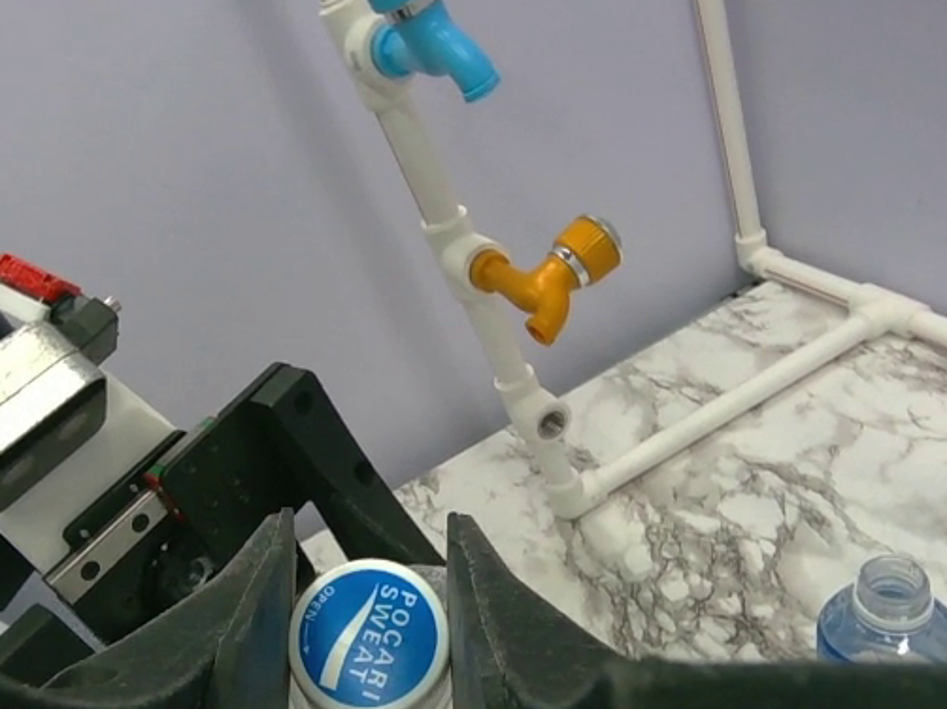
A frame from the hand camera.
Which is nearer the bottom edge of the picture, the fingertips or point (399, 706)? Point (399, 706).
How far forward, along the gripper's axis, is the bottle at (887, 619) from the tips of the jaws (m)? 0.066 m.
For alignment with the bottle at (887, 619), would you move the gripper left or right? Right.
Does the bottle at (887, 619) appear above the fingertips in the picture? No.
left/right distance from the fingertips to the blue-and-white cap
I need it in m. 0.001 m left.
